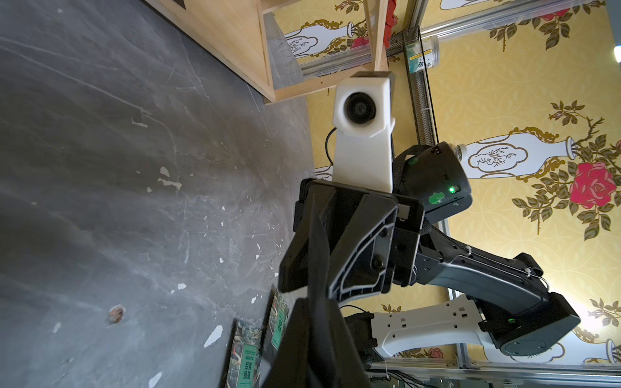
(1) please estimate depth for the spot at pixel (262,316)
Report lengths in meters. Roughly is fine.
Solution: Its depth is about 0.31 m.
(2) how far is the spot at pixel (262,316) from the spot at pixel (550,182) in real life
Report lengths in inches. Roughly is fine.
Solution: I'd say 35 in.
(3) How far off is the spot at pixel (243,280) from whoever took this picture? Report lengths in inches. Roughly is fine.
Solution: Estimated at 11 in.
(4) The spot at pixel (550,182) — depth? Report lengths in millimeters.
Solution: Its depth is about 667 mm.
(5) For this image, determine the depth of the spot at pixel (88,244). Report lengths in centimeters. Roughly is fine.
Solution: Looks like 13 cm.
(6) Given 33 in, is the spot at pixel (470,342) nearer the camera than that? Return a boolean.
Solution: true
